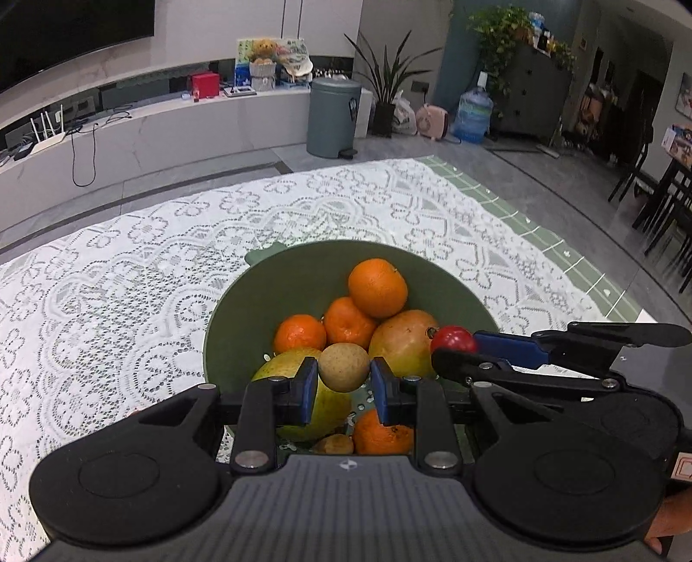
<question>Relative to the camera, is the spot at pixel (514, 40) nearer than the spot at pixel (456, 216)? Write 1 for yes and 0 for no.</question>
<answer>0</answer>
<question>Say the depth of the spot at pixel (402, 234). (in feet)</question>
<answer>1.4 ft</answer>
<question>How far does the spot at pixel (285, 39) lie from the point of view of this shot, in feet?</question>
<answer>4.5 ft</answer>
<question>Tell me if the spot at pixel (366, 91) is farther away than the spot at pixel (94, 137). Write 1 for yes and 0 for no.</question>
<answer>1</answer>
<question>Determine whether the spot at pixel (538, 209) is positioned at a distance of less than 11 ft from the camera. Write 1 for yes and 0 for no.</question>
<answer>1</answer>
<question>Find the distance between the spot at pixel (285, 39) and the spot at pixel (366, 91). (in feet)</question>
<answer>1.9 ft</answer>
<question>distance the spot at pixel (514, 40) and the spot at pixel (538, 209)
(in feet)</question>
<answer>5.1 ft</answer>
